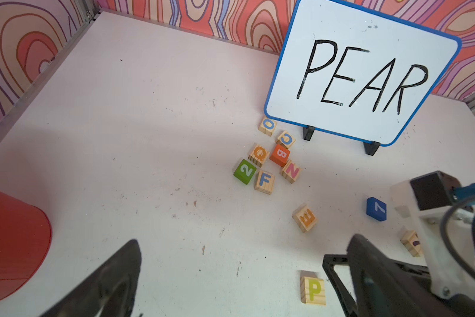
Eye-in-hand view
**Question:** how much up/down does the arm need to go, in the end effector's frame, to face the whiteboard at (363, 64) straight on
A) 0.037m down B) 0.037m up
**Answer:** B

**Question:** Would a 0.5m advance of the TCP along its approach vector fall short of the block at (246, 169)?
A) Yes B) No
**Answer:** B

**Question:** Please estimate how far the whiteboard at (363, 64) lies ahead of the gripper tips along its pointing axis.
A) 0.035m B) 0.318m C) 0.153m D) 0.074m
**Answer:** B

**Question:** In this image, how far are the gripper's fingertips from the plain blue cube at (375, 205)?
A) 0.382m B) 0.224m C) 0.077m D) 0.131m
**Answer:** A

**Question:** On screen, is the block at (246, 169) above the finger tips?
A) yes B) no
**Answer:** A

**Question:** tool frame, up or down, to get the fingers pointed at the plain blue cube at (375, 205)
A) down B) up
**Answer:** A

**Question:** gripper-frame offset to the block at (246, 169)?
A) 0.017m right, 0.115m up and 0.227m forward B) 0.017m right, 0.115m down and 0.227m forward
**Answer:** B

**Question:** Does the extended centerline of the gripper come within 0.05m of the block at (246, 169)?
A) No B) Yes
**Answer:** A

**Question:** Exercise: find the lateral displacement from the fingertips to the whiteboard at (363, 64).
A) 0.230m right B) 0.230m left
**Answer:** A

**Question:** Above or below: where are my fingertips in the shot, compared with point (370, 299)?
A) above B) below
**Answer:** A

